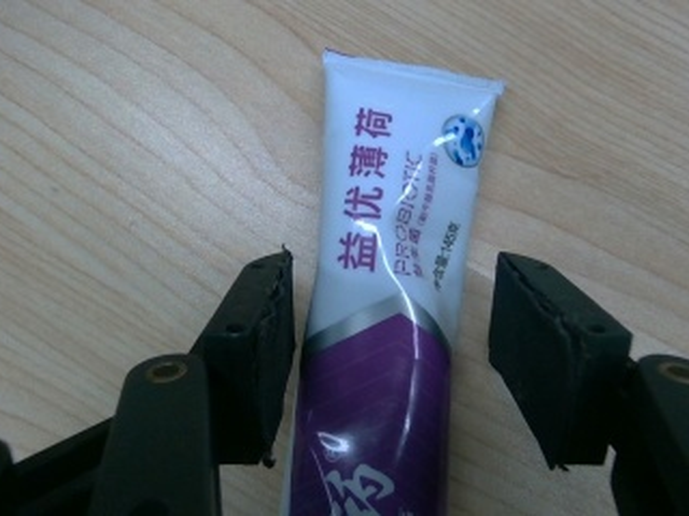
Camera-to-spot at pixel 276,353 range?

The camera is separated from the spot at pixel 276,353 by 8.4 centimeters.

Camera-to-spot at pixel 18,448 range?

The camera is separated from the spot at pixel 18,448 by 11.2 centimeters.

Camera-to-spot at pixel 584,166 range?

The camera is separated from the spot at pixel 584,166 by 12.0 centimeters.

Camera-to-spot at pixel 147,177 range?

The camera is separated from the spot at pixel 147,177 by 12.4 centimeters.

